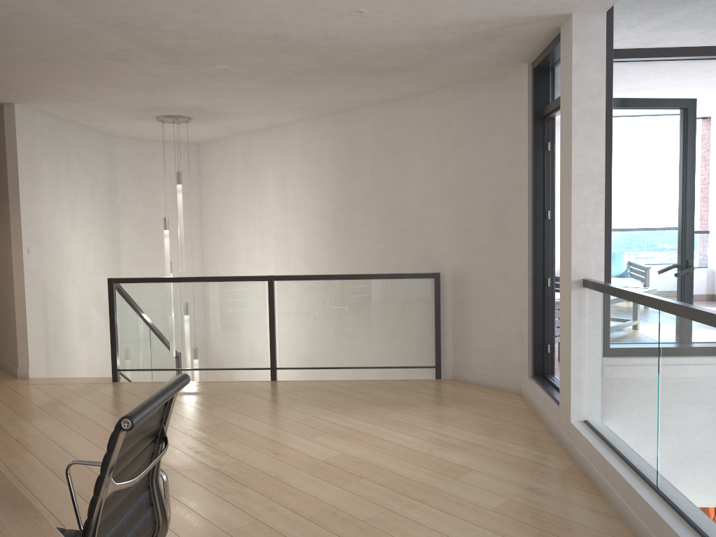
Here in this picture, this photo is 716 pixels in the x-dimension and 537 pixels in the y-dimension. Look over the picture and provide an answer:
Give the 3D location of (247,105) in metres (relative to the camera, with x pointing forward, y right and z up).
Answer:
(6.35, -1.13, 1.66)

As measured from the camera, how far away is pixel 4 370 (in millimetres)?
6551

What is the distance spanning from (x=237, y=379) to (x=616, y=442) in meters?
6.17

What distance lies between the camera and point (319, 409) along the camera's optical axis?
194 inches

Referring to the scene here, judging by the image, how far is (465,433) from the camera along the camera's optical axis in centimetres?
431

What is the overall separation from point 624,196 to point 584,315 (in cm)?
81

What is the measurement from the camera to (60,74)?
493cm

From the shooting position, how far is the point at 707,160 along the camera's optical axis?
12.8 ft

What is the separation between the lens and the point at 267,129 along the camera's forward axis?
7.79m

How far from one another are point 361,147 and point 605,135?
317 cm

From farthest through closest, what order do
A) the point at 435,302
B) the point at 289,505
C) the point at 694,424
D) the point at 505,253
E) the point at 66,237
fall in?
1. the point at 66,237
2. the point at 435,302
3. the point at 505,253
4. the point at 289,505
5. the point at 694,424

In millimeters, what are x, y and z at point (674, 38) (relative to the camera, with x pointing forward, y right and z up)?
(3865, 1972, 1436)

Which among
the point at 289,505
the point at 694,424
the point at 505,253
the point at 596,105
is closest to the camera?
the point at 694,424

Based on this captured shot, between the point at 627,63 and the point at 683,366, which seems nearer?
the point at 683,366

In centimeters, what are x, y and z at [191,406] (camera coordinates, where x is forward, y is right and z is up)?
(509, -136, -113)

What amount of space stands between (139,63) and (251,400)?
2.81 m

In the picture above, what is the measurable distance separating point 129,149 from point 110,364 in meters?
2.88

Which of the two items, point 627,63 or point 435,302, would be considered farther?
point 435,302

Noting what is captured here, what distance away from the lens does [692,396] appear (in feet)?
8.28

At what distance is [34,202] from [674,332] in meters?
6.00

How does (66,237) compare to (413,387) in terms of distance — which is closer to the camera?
(413,387)

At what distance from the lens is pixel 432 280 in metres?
5.94

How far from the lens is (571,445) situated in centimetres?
383
